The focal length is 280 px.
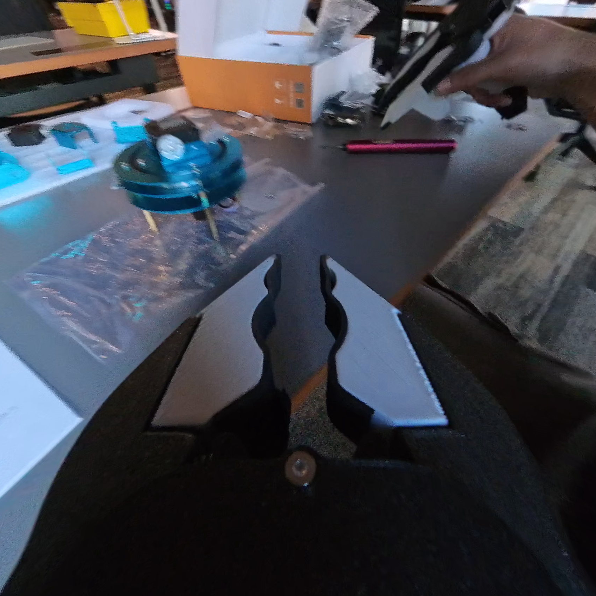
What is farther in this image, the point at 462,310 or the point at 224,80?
the point at 224,80

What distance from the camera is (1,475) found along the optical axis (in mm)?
173

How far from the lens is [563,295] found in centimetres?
118.0

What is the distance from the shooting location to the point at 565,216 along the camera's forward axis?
5.025 ft

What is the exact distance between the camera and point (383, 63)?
73.80 inches

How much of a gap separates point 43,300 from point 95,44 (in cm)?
136.3

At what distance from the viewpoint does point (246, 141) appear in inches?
18.07

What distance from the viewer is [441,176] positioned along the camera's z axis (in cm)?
37.1

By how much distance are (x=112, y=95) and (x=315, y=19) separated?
6.133 feet

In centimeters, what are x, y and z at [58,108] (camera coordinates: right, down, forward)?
(-112.6, -90.0, 132.5)

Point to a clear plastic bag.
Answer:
(143, 269)

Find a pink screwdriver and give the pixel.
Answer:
(400,146)

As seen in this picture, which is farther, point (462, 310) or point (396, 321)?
point (462, 310)

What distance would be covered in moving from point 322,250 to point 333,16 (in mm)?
635

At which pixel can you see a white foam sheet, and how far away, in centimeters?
(24,185), 38.0 centimeters

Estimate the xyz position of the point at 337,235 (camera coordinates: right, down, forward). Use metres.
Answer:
(0.044, -0.068, 0.300)

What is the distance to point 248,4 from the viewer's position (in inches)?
23.43

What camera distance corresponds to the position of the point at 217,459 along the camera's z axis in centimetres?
6.0

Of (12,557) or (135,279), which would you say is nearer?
(12,557)

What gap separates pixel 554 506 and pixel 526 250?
150.7 cm
